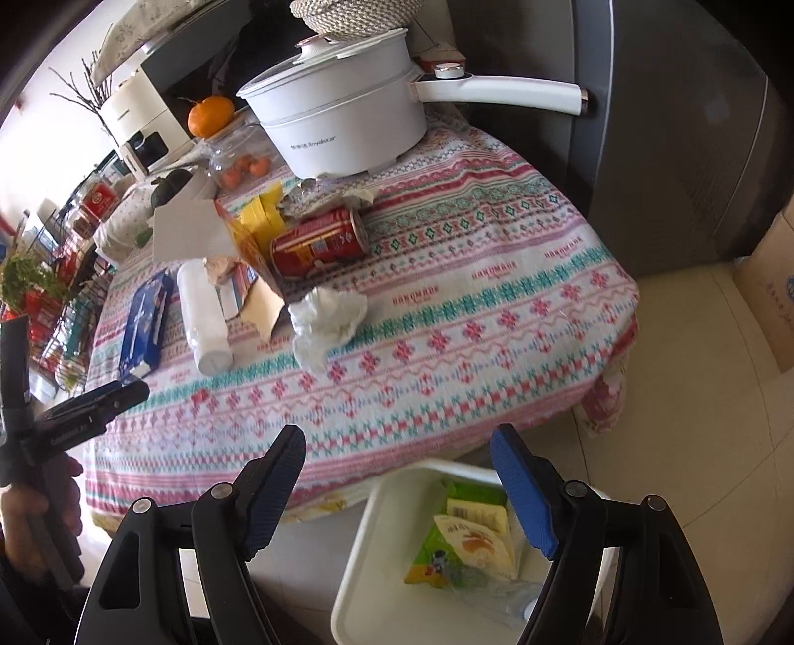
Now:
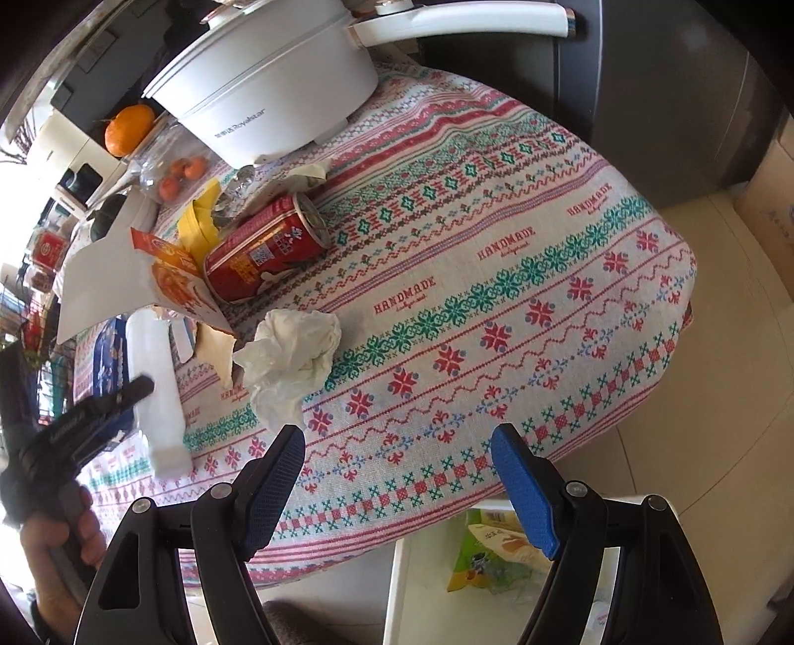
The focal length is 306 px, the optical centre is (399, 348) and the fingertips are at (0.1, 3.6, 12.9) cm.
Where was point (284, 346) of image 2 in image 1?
[325, 310]
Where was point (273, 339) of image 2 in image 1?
[317, 304]
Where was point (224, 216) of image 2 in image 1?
[284, 213]
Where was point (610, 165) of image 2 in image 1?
[587, 224]
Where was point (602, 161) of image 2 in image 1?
[581, 220]
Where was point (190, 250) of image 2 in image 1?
[254, 232]
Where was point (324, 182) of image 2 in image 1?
[371, 205]
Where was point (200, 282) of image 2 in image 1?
[261, 257]
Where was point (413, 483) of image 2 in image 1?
[397, 422]
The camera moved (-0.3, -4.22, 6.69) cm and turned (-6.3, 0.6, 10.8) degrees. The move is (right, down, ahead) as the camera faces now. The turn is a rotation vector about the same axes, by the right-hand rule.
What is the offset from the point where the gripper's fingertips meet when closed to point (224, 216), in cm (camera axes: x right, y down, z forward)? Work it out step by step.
Match in image 1: (284, 213)
Lens distortion: too large to triangulate
Depth: about 22.7 cm
Right of the camera: about -15.9 cm
Down from the camera: about -12.1 cm
From the fingertips = (right, down, depth) - fingertips = (-15.9, -12.1, 22.7) - (0.1, 3.6, 12.9) = (-16.0, -15.7, 9.8) cm
Between the fingers? no
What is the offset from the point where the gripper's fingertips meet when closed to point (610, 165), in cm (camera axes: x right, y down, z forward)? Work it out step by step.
Match in image 1: (587, 224)
Lens distortion: too large to triangulate
Depth: about 14.6 cm
Right of the camera: about 14.7 cm
Down from the camera: about -12.7 cm
From the fingertips = (right, down, depth) - fingertips = (14.7, -12.7, 14.6) - (0.1, 3.6, 12.9) = (14.6, -16.3, 1.7) cm
Between the fingers? no
